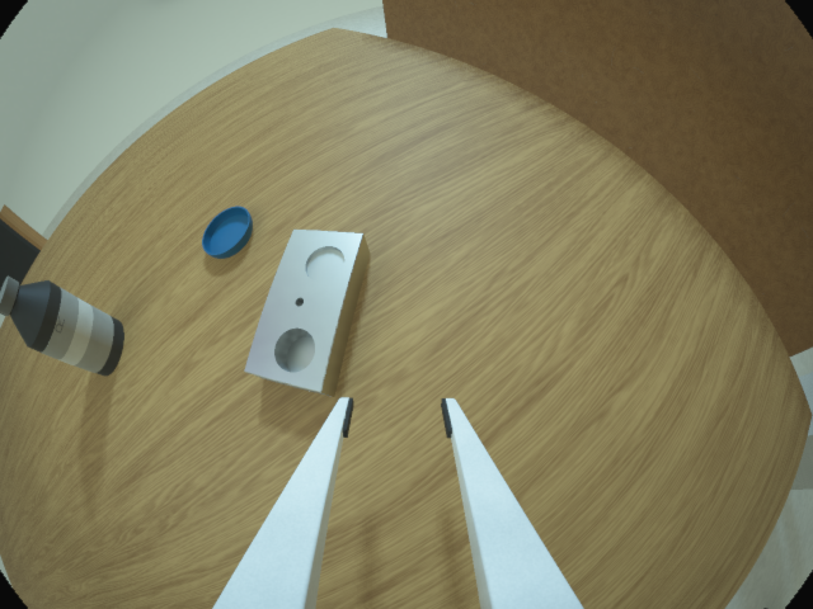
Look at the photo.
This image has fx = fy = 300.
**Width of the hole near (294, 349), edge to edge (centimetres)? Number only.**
2.6

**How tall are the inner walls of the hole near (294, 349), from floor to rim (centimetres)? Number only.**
1.7

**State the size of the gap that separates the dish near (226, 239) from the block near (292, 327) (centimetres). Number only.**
5.5

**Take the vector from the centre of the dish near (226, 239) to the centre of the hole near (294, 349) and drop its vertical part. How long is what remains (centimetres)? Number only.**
14.3

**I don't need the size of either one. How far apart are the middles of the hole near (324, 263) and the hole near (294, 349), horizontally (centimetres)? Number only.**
5.7

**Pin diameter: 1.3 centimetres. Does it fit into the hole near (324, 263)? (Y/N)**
Y

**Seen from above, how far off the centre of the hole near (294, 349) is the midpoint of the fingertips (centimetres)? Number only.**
6.9

